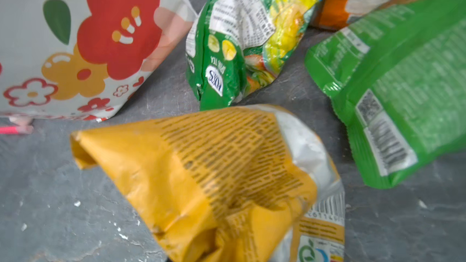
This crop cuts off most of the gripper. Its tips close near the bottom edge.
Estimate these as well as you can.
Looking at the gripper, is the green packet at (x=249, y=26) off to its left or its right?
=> The side of the gripper that the green packet at (x=249, y=26) is on is the right.
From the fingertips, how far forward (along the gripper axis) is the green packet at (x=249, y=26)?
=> Along the tool axis, the green packet at (x=249, y=26) sits beyond the tool tip by 0.10 m.
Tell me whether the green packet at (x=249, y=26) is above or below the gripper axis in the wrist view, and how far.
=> On the wrist cam picture, the green packet at (x=249, y=26) is away from where the fingers aim, vertically, by 0.10 m up.
